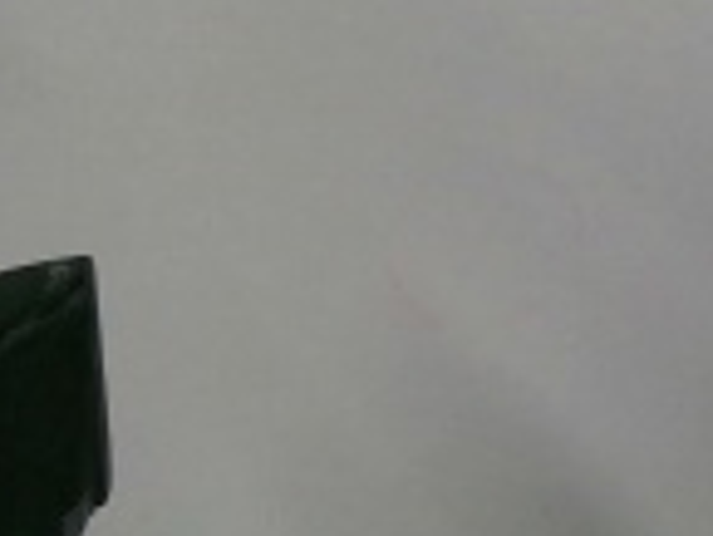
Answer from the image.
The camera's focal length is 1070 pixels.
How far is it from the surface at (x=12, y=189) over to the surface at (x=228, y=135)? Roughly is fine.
Approximately 5 centimeters.
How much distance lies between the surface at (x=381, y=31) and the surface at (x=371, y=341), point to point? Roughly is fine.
Approximately 8 centimeters.
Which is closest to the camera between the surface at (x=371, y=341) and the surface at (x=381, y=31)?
The surface at (x=371, y=341).
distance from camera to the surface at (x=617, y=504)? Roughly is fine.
Approximately 17 centimeters.
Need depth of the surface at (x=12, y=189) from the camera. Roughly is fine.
Approximately 26 centimeters.
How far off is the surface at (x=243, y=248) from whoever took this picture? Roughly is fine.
Approximately 23 centimeters.
